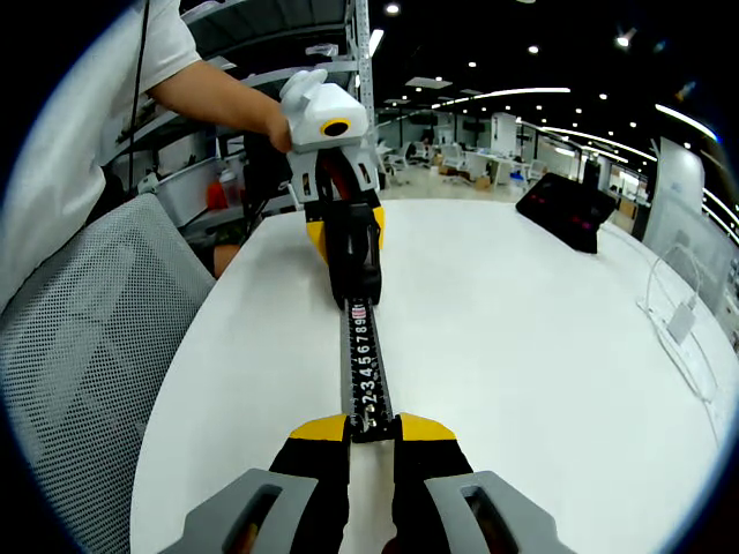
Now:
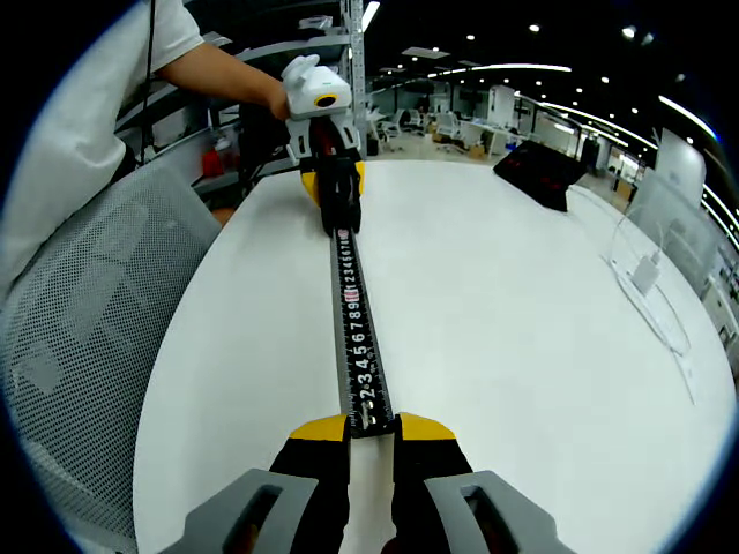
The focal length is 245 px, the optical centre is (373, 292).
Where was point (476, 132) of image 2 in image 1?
[481, 162]
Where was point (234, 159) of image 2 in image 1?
[239, 193]
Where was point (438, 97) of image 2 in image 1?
[442, 128]
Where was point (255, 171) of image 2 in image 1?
[260, 206]
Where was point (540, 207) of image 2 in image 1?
[568, 248]
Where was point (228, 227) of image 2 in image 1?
[223, 279]
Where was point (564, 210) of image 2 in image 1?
[593, 252]
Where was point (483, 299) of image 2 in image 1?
[536, 391]
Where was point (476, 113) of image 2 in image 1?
[479, 143]
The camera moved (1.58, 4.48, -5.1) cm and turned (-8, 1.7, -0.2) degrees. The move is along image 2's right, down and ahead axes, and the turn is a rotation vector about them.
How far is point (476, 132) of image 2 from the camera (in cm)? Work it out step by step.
In image 1: (481, 162)
Lens distortion: too large to triangulate
Depth by eye ≈ 341.1 cm
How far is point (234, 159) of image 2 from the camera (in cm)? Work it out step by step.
In image 1: (239, 193)
Lens distortion: too large to triangulate
Depth by eye ≈ 92.2 cm
